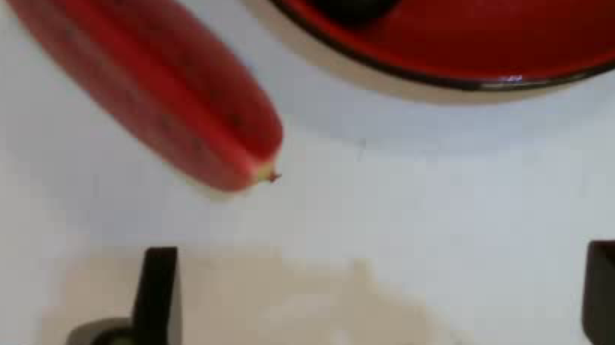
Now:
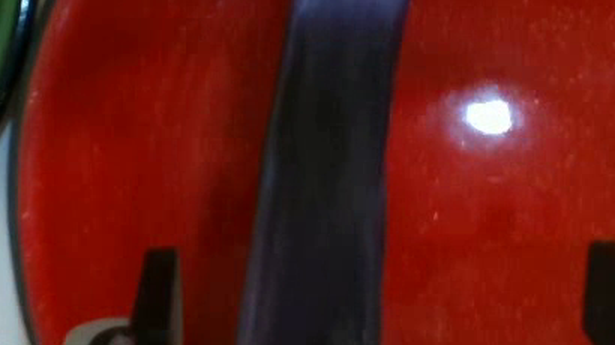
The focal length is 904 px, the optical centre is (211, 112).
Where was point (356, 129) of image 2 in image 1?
out of view
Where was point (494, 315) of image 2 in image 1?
out of view
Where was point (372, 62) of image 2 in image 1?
out of view
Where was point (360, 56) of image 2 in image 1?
out of view
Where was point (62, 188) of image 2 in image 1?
out of view
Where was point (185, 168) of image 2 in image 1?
out of view
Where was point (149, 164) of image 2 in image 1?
out of view
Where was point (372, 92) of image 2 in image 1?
out of view
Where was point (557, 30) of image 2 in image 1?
out of view
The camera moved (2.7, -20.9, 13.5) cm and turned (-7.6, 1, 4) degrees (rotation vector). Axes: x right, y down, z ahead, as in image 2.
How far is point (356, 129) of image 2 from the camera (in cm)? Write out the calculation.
In image 1: out of view, so can't triangulate
Depth ≈ 22.0 cm
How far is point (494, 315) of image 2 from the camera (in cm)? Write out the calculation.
In image 1: out of view, so can't triangulate
Depth ≈ 25.1 cm
